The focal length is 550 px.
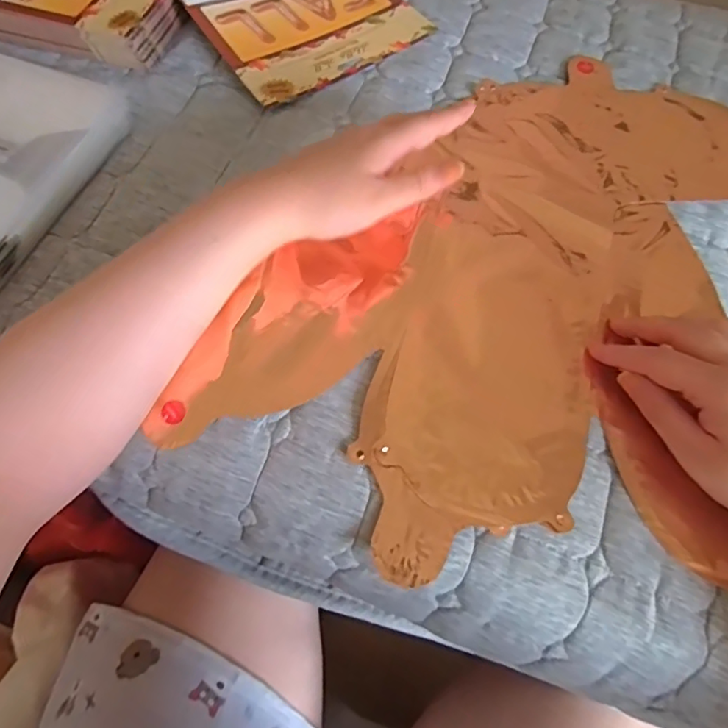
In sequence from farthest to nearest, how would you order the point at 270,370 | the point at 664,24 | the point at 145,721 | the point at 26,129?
the point at 664,24, the point at 145,721, the point at 26,129, the point at 270,370

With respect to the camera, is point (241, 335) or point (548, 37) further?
point (548, 37)

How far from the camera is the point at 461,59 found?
1.569 feet

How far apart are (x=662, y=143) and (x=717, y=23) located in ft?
0.613

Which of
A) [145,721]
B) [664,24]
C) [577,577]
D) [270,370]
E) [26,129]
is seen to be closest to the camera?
[577,577]

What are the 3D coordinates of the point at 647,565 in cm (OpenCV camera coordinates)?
(15.9, 11.0, 32.7)

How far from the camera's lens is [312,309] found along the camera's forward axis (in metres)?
0.377

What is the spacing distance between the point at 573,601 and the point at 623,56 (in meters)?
0.463

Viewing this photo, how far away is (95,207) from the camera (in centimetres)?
39.7

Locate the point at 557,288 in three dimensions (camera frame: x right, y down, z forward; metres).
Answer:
(0.140, -0.057, 0.394)

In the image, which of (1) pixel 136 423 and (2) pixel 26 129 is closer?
(1) pixel 136 423

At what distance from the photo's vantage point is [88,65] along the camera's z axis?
0.457m

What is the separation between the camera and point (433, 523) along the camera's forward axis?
1.085 feet

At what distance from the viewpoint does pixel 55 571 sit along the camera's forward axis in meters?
0.615

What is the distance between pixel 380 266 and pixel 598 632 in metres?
0.257

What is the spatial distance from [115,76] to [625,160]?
444 mm

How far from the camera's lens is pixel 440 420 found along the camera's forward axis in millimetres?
353

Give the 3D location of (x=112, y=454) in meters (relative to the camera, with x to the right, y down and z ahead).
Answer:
(-0.148, 0.051, 0.330)

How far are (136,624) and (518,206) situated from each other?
47.0 cm

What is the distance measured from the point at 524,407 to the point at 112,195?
0.338 metres

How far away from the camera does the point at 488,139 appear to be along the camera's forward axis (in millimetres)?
437

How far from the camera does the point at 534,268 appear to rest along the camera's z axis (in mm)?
400

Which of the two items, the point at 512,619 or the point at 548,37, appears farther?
the point at 548,37
